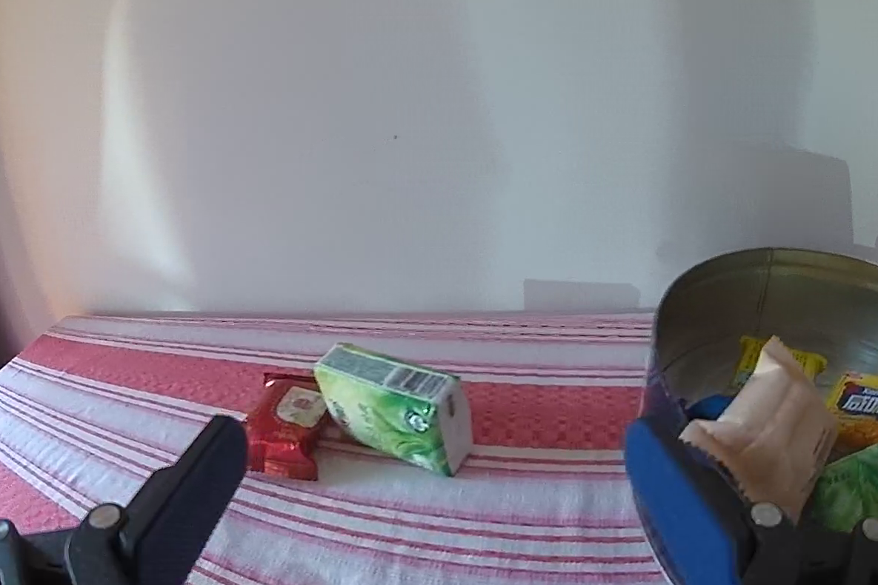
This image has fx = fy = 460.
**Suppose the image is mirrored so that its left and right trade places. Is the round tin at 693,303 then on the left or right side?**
left

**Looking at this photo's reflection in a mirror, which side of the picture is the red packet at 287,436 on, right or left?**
right

